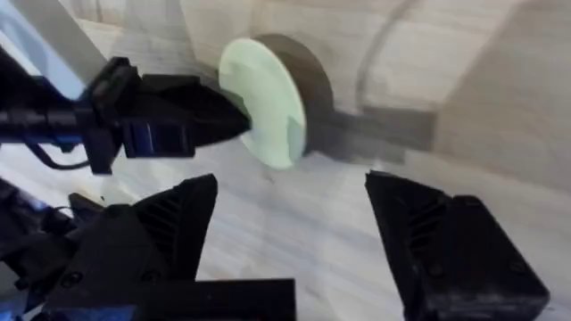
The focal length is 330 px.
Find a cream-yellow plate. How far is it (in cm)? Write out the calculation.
Position in the image: (259, 87)
Endpoints: (239, 39), (290, 166)
Apparent size = √((290 − 239)² + (166 − 39)²) = 137 px
Physical size ≈ 11.6 cm
Depth = focal length × physical size / apparent size = 330 × 11.6 / 137 = 27.9 cm
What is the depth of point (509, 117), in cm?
21.8
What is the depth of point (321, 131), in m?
0.29
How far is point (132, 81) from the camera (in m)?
0.27
